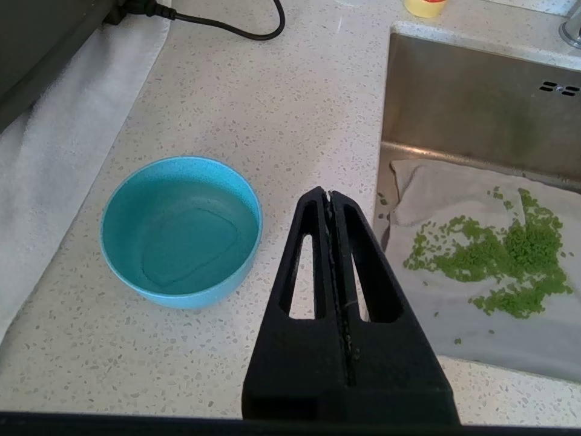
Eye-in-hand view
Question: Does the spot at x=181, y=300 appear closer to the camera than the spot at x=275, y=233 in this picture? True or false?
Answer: true

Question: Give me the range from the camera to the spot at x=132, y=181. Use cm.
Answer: 28.2 centimetres

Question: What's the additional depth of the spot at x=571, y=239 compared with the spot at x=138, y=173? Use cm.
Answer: 32.1 centimetres

